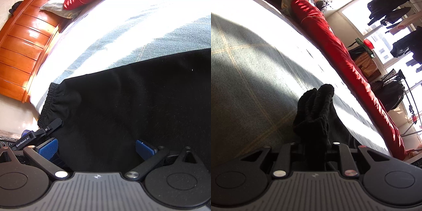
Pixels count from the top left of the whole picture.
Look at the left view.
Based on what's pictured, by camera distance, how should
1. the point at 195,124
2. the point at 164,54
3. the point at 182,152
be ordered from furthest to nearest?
the point at 164,54 → the point at 195,124 → the point at 182,152

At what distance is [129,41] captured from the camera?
0.794 feet

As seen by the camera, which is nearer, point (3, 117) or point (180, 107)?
point (180, 107)

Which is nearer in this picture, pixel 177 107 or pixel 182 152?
pixel 182 152

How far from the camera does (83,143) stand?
0.729 ft

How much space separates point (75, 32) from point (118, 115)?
0.572 metres

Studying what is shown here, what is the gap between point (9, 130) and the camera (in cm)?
87.9

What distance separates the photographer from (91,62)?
0.317 m

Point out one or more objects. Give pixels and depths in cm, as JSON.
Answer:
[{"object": "black garment", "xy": [134, 105], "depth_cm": 17.2}, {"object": "wooden headboard", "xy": [17, 53], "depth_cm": 75.6}]

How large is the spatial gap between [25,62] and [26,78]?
0.143 meters

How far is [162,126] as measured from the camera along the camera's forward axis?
0.420ft

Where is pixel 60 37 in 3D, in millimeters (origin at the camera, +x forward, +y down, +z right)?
(780, -528, -330)

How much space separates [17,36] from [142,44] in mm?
1079

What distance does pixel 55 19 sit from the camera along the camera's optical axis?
865mm

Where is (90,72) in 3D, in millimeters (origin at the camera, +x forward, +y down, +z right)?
(303, -87, -37)

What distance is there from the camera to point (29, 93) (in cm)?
88.8

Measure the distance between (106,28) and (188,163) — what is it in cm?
40.1

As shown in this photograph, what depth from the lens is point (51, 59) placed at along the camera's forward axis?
2.241 ft
